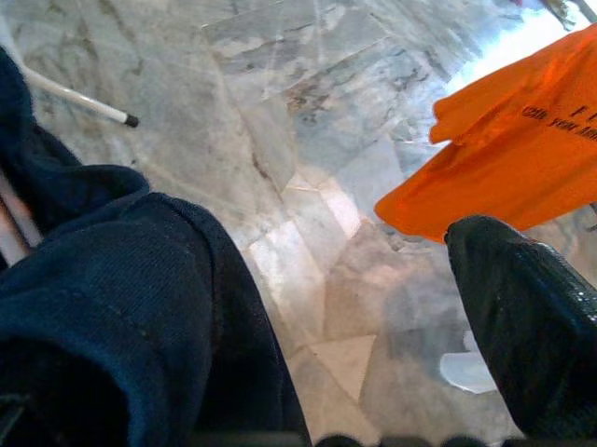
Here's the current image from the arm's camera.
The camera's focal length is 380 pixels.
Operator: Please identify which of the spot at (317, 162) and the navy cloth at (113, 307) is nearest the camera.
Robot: the navy cloth at (113, 307)
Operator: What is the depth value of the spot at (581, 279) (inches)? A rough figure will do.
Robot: 3 in
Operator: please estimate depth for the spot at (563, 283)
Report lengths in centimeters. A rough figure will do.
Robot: 6 cm
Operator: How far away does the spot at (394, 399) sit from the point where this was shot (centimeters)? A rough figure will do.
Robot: 91 cm
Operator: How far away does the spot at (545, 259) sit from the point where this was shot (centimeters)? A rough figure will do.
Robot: 7 cm
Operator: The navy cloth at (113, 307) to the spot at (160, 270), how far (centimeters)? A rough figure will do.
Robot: 1 cm
